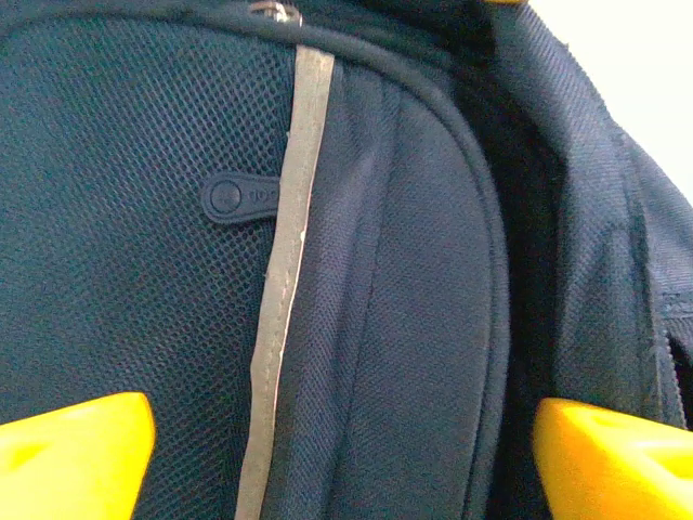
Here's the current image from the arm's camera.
Robot, how far up or down in your own frame do you need to shift to line up with the backpack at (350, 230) in cm? Reply in plain English.
Answer:
In the eye-in-hand camera, the up/down gap between the gripper's aim and the backpack is 3 cm up.
What forward advance puts the fingertips level with the backpack in cm? Reply in plain English.
Answer:
For the fingertips to be even with the backpack, the arm must advance 3 cm.
